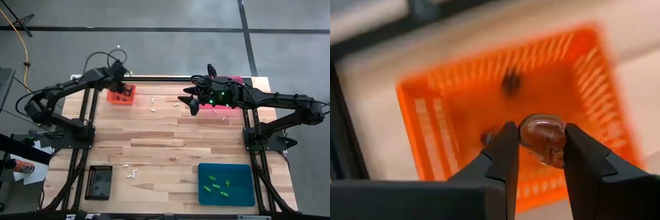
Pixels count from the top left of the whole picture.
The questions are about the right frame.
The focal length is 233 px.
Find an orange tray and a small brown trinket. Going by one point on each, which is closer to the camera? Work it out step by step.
Orange tray: at (459, 104), depth ≈ 21.7 cm
Small brown trinket: at (543, 135), depth ≈ 9.9 cm
Comparison: 9.9 < 21.7
Closer to the camera: small brown trinket
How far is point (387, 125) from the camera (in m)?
0.222
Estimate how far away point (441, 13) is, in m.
0.208
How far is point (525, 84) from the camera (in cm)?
21.9
